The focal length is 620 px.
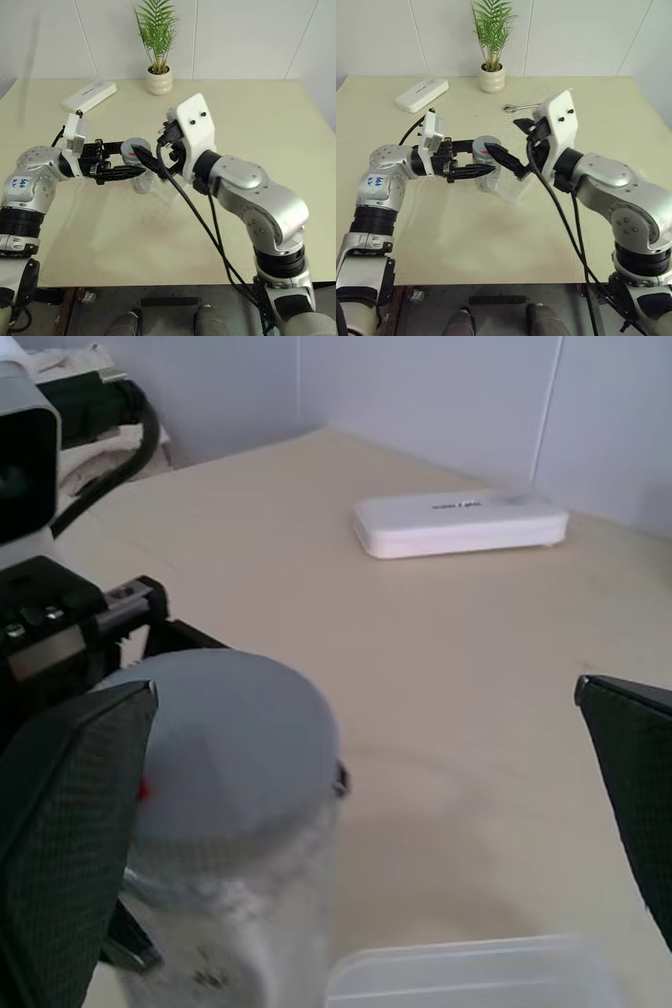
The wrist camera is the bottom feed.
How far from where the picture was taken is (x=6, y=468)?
0.453ft

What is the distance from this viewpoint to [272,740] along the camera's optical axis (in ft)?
0.390

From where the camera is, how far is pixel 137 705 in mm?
91

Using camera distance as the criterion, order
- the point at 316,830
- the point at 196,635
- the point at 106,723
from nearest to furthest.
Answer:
the point at 106,723
the point at 316,830
the point at 196,635

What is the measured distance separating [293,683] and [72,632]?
0.064 meters

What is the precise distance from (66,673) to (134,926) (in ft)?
0.243

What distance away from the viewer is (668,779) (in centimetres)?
7.9

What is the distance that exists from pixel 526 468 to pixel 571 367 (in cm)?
11.8

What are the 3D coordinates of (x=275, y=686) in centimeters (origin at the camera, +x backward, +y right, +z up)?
(-13.1, -1.3, -0.3)

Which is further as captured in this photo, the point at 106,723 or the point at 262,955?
the point at 262,955

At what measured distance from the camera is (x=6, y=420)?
0.129 meters

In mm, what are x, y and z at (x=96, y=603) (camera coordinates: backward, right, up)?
(-160, -62, 18)

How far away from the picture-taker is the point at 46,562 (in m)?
0.167

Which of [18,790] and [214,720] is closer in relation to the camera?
[18,790]

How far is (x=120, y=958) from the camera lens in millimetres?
118

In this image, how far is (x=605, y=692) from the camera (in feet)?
0.315

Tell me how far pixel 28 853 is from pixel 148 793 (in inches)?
1.87

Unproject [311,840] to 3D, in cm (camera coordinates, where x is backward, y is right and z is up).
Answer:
(-11.3, -0.4, -3.0)

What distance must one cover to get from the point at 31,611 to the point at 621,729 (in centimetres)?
13.2

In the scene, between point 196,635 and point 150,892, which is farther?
point 196,635

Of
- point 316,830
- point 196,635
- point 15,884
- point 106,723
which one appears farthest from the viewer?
point 196,635

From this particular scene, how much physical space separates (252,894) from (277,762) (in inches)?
0.91

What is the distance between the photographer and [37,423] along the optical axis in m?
0.135
